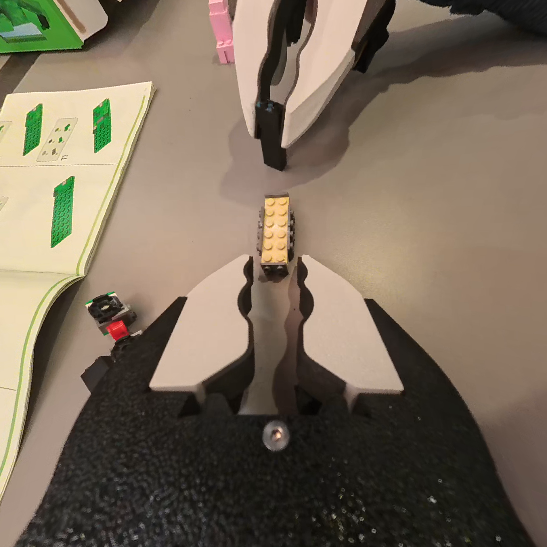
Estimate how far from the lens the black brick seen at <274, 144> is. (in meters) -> Maybe 0.16 meters.
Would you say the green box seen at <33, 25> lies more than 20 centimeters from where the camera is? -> Yes.
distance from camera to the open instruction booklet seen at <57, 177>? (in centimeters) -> Depth: 21 centimeters.
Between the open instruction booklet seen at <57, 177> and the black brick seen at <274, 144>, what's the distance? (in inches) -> Straight line: 8 inches.
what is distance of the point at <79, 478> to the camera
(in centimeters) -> The point at <79, 478> sits about 5 centimeters away.
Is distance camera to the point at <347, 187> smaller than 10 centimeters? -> No.
